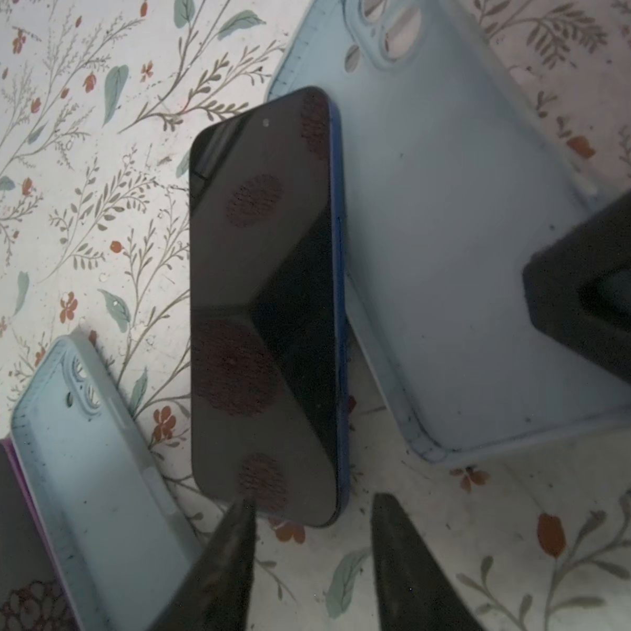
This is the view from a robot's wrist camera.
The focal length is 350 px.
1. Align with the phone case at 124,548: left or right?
It's left for the phone case at 124,548.
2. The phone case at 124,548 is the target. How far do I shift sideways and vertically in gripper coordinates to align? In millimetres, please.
It's 89 millimetres left and 84 millimetres down.
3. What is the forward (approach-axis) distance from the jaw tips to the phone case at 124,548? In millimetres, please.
That'd be 45 millimetres.
